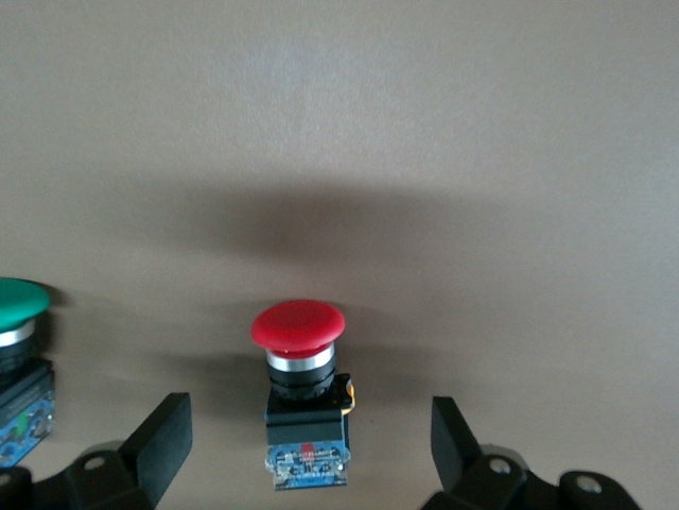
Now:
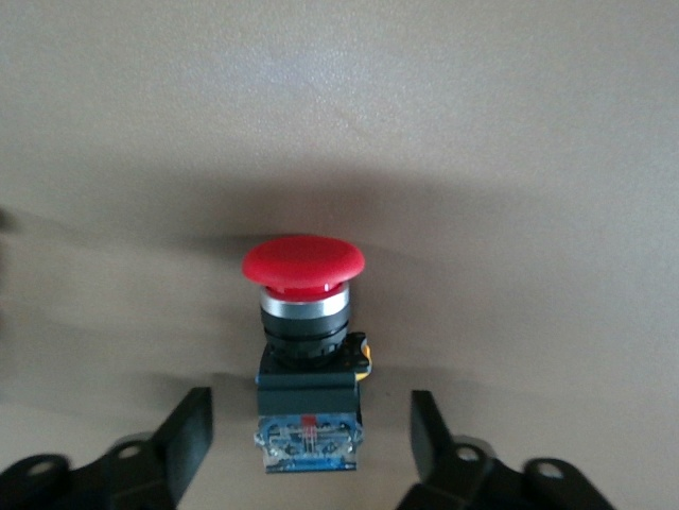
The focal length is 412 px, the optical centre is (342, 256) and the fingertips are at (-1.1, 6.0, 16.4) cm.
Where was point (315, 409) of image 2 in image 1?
[312, 439]
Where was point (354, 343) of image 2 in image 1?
[341, 383]
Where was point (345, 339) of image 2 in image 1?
[333, 381]
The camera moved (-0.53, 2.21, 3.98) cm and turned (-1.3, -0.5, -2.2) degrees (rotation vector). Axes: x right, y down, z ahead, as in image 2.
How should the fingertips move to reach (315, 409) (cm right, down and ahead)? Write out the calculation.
Match in image 1: (312, 439)
Lens distortion: small
With the camera's turn undone = (312, 439) rotated by (1.3, 0.5, 2.2) degrees = (309, 427)
Shift in y = 427 - 409 = 18 px
Pixels from centre = 427 - 256 = 171 px
Depth = (focal length × move down - pixels from centre × move ahead) / shift = (412 × 2.21 - 171 × 3.98) / 18 = (910.52 - 680.58) / 18 = 229.94 / 18 = 12.8 cm
Right of the camera = (x - centre x) × depth / focal length = (315 - 342) × 12.8 / 412 = -0.8 cm
Down from the camera = (y - centre y) × depth / focal length = (409 - 256) × 12.8 / 412 = 4.8 cm
From the fingertips = (right, down, depth) - fingertips = (-0.8, 4.8, 12.8) - (-1.1, 6.0, 16.4) = (0.3, -1.2, -3.6) cm
Between the fingers? maybe
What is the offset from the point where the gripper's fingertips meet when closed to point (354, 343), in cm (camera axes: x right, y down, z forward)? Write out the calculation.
Match in image 1: (341, 383)
Lens distortion: small
With the camera's turn undone = (341, 383) rotated by (1.3, 0.5, 2.2) degrees = (340, 373)
Shift in y = 373 - 343 = 30 px
Pixels from centre = 373 - 256 = 117 px
Depth = (focal length × move down - pixels from centre × move ahead) / shift = (412 × 2.21 - 117 × 3.98) / 30 = (910.52 - 465.66) / 30 = 444.86 / 30 = 14.8 cm
Right of the camera = (x - centre x) × depth / focal length = (354 - 342) × 14.8 / 412 = 0.4 cm
Down from the camera = (y - centre y) × depth / focal length = (343 - 256) × 14.8 / 412 = 3.1 cm
From the fingertips = (right, down, depth) - fingertips = (0.4, 3.1, 14.8) - (-1.1, 6.0, 16.4) = (1.5, -2.9, -1.6) cm
Between the fingers? no
